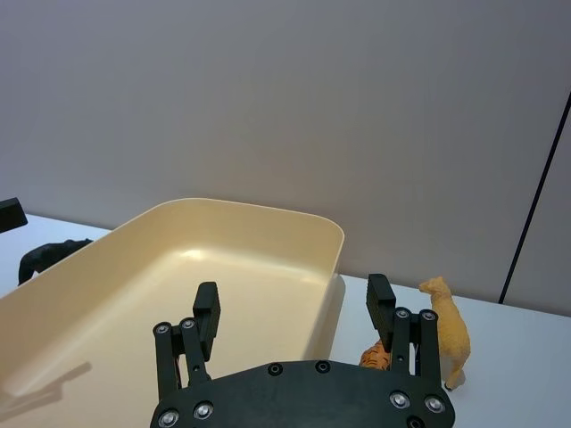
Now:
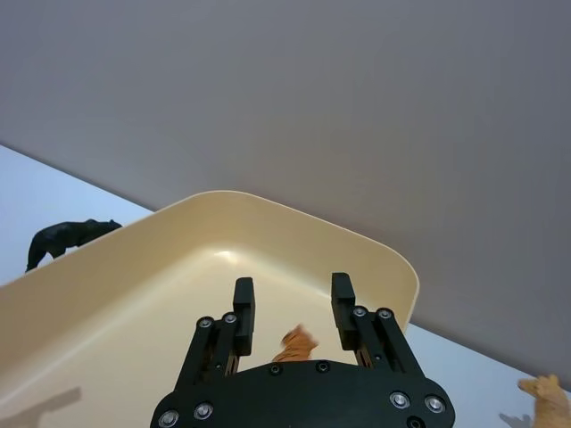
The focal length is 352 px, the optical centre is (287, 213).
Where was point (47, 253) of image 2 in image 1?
[35, 271]
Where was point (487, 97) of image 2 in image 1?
[360, 94]
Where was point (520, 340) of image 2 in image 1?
[426, 268]
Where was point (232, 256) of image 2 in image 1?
[197, 254]
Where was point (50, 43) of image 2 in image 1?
[2, 100]
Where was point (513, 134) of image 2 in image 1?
[382, 116]
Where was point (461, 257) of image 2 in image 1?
[371, 214]
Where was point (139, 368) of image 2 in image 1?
[135, 344]
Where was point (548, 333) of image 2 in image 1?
[442, 257]
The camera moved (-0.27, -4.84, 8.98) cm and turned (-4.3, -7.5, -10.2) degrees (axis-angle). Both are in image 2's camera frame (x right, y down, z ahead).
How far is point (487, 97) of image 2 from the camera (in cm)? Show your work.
Match in image 1: (360, 94)
Lens distortion: small
Without the rotation = (360, 94) rotated by (4.3, 7.5, 10.2) degrees = (436, 78)
Disparity in x = 436 − 487 = -51 px
Pixels from centre = 436 − 287 = 149 px
Depth = (focal length × move right − pixels from centre × move ahead) / disparity = (352 × (-0.27) − 149 × 8.98) / (-51) = (-95.04 − 1338.02) / (-51) = -1433.06 / (-51) = 28.1 cm
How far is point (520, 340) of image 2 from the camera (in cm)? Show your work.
Match in image 1: (426, 268)
Lens distortion: small
Without the rotation = (426, 268) rotated by (4.3, 7.5, 10.2) degrees = (470, 273)
Disparity in y = 273 − 340 = -67 px
Pixels from centre = 273 − 213 = 60 px
Depth = (focal length × move down − pixels from centre × move ahead) / disparity = (352 × (-4.84) − 60 × 8.98) / (-67) = (-1703.68 − 538.8) / (-67) = -2242.48 / (-67) = 33.5 cm
